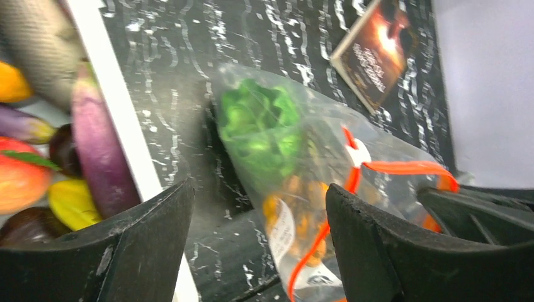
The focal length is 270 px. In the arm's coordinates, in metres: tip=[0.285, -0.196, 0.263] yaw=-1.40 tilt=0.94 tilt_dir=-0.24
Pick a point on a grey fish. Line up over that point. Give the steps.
Grey fish: at (43, 42)
Where the gripper would land: (175, 161)
Offset right in the picture ≈ -0.125 m
Offset up in the picture ≈ 0.114 m
Picture right, in the arm's axes = (cos(yaw), sin(yaw)) = (cos(-1.40), sin(-1.40)) = (0.170, -0.985)
Picture up, in the arm's axes = (-sin(yaw), cos(yaw)) = (0.985, 0.170)
Move = offset right × picture right + offset up × picture up = -0.125 × (0.170, -0.985) + 0.114 × (0.985, 0.170) = (0.091, 0.143) m
Goal = tip + move = (0.285, -0.196) + (0.091, 0.143) = (0.376, -0.053) m
Length of the move = √(0.091² + 0.143²) = 0.169 m
Lined up before the move (within 0.02 m)? 0.169 ≥ 0.02, so no
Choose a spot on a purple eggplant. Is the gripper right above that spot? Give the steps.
Purple eggplant: at (22, 127)
Where the gripper would land: (175, 161)
Offset right in the picture ≈ -0.154 m
Offset up in the picture ≈ 0.042 m
Picture right, in the arm's axes = (cos(yaw), sin(yaw)) = (cos(-1.40), sin(-1.40)) = (0.170, -0.985)
Picture up, in the arm's axes = (-sin(yaw), cos(yaw)) = (0.985, 0.170)
Move = offset right × picture right + offset up × picture up = -0.154 × (0.170, -0.985) + 0.042 × (0.985, 0.170) = (0.015, 0.159) m
Goal = tip + move = (0.285, -0.196) + (0.015, 0.159) = (0.300, -0.037) m
Length of the move = √(0.015² + 0.159²) = 0.160 m
Lined up (within 0.02 m)? 0.160 ≥ 0.02, so no
